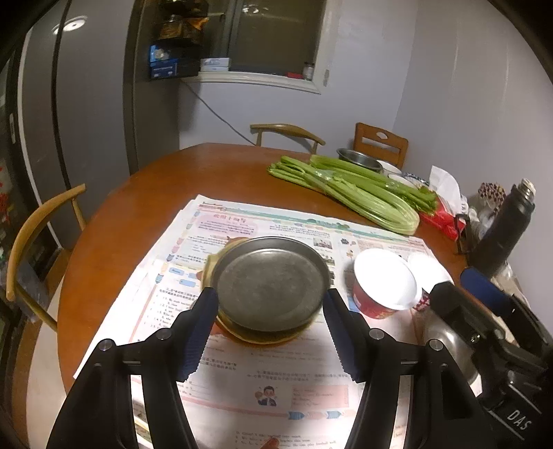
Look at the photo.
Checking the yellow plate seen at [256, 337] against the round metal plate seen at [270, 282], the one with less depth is the yellow plate.
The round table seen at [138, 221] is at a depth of 342 mm.
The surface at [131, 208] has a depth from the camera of 367 mm.
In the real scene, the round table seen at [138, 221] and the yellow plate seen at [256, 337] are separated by 306 mm, point to point.
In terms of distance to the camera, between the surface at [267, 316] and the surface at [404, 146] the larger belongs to the surface at [404, 146].
